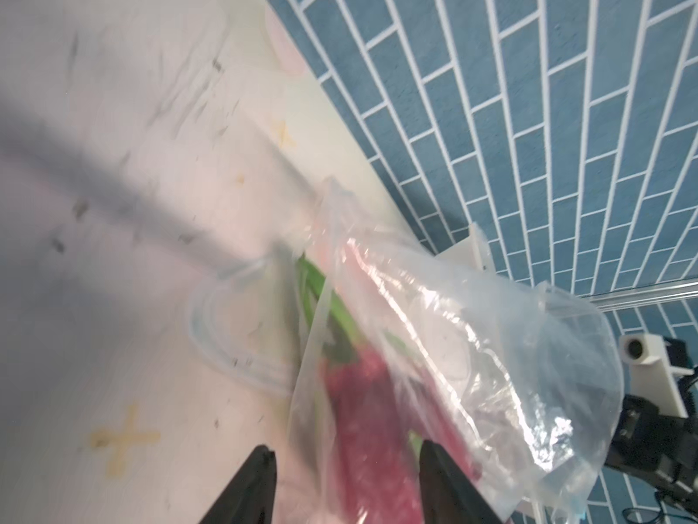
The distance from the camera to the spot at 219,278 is 6.3 inches.
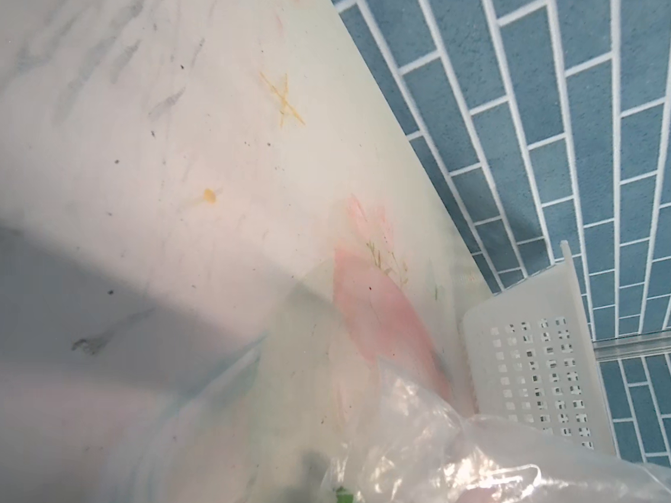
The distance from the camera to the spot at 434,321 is 12.1 inches.
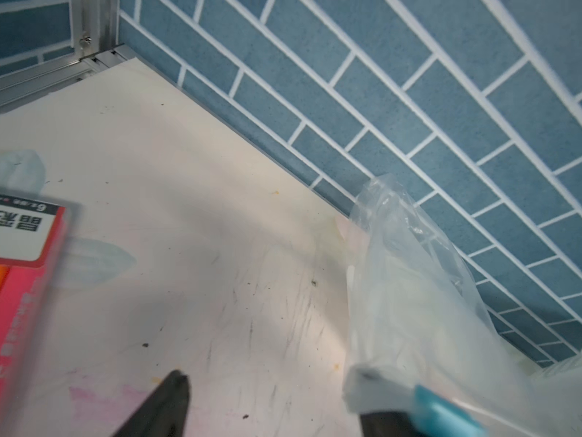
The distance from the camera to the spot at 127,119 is 8.8 inches.
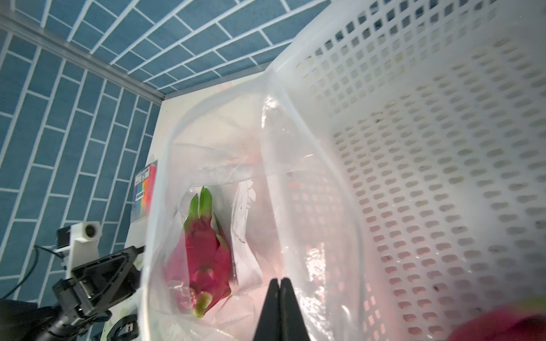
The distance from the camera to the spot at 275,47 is 14.0 inches.
